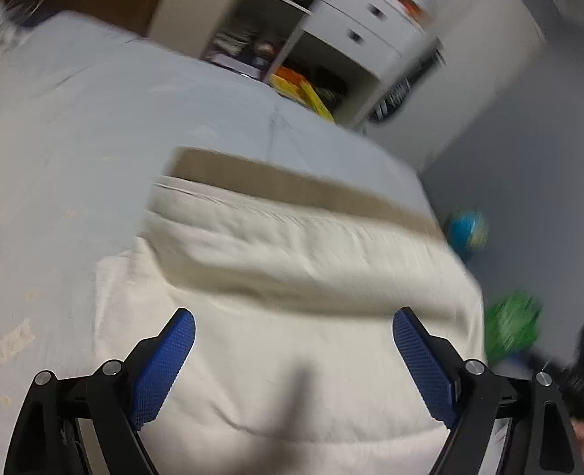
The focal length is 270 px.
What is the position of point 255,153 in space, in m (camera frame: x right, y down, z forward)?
(-0.074, -0.171, 0.543)

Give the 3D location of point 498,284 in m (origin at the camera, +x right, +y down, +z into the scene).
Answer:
(1.265, 0.287, 1.317)

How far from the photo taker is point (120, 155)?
0.36 metres

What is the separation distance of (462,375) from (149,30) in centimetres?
113.9

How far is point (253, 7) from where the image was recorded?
1199mm

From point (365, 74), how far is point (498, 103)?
49.09 inches

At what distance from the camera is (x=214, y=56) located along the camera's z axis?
1269 mm

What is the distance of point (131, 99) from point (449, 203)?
2.14m

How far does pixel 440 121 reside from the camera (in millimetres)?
1853

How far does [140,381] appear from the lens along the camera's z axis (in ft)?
0.20

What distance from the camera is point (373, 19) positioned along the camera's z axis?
101.6cm

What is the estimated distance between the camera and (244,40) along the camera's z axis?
1314 mm

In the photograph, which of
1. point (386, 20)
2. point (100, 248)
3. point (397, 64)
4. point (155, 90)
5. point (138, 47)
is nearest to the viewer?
point (100, 248)

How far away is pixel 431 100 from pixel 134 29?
6.411 ft

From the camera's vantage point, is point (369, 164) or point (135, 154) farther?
point (369, 164)

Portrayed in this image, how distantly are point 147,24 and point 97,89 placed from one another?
48.4cm

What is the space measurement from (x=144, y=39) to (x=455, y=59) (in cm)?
194.2

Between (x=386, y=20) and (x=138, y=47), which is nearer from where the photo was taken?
(x=138, y=47)

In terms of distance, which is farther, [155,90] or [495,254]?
[495,254]

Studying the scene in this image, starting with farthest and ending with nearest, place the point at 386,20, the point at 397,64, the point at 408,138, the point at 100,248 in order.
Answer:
the point at 408,138
the point at 397,64
the point at 386,20
the point at 100,248

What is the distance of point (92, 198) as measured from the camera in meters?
0.29

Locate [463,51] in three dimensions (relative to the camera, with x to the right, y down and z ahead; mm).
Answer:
(1234, -1353, 1345)

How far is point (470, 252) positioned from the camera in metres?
1.36
